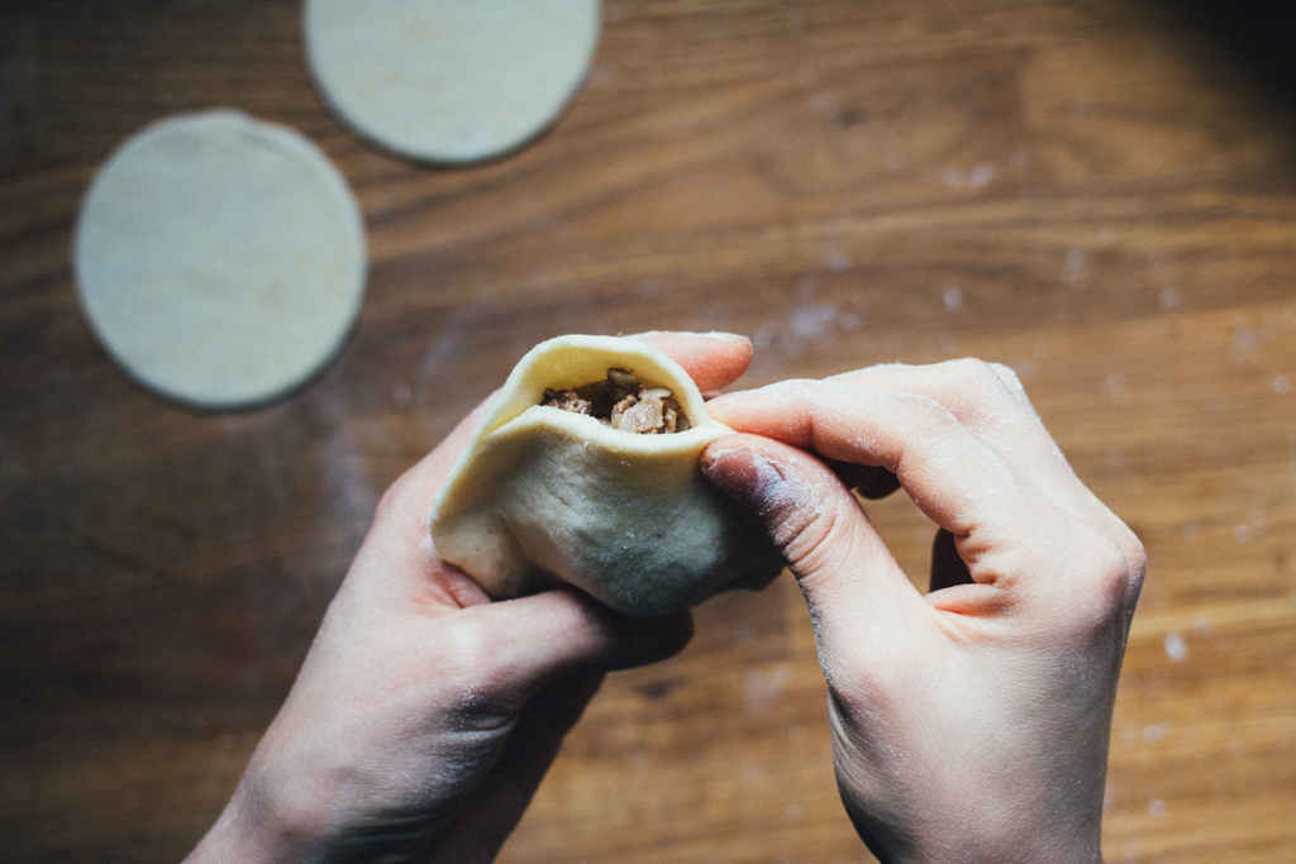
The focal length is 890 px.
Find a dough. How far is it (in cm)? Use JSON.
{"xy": [595, 493], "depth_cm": 16.7}
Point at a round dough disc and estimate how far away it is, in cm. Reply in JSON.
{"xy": [220, 258], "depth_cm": 31.2}
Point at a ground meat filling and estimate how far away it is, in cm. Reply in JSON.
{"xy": [623, 404], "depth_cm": 17.6}
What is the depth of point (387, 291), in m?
0.314
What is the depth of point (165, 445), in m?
0.315
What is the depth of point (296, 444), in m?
0.313
